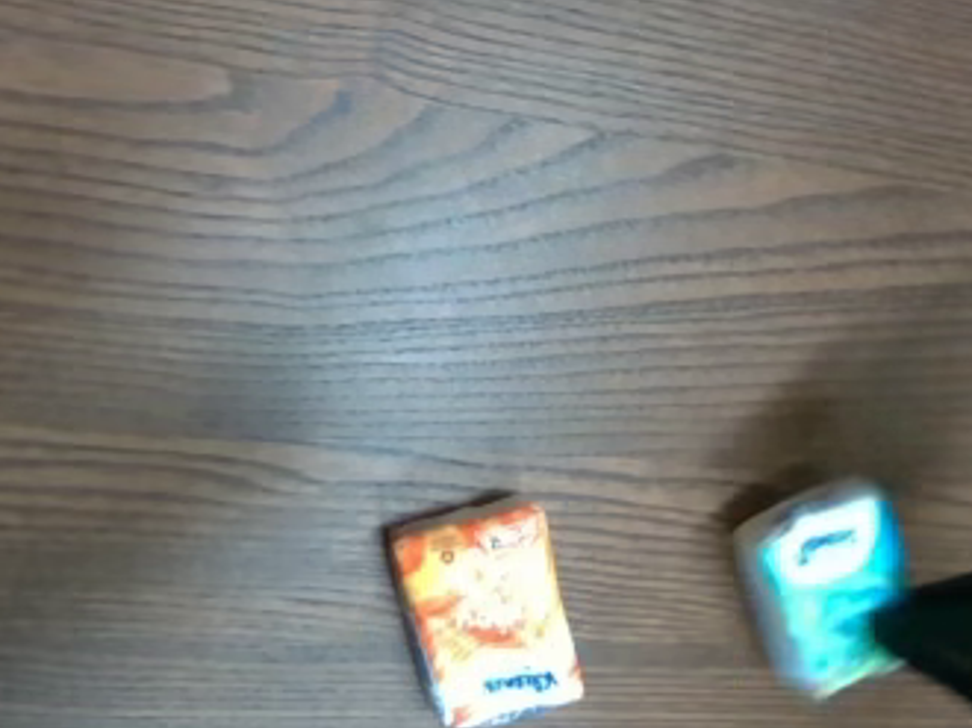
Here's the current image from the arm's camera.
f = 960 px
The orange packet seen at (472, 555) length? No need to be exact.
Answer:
Roughly 8 cm
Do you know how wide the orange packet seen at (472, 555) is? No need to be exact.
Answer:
Roughly 5 cm
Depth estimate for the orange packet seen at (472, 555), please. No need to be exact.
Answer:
Roughly 32 cm
